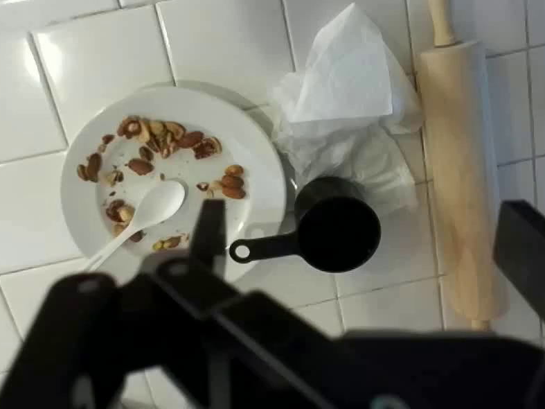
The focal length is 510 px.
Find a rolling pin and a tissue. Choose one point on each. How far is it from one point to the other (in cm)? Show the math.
Rolling pin: at (458, 173), depth ~ 46.4 cm
Tissue: at (347, 76), depth ~ 42.0 cm
Difference in the image plane ~ 13.5 cm
Depth difference = 46.4 - 42.0 = 4.4 cm
Straight-line distance = sqrt(difference in the image plane**2 + depth difference**2) = sqrt(13.5**2 + 4.4**2) = 14.2 cm
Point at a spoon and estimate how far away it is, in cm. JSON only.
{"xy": [161, 203], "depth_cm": 48.4}
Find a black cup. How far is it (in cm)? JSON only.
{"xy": [339, 233], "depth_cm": 45.3}
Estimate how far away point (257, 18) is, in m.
0.456
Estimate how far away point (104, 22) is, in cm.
44.7
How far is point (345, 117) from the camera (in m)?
0.420
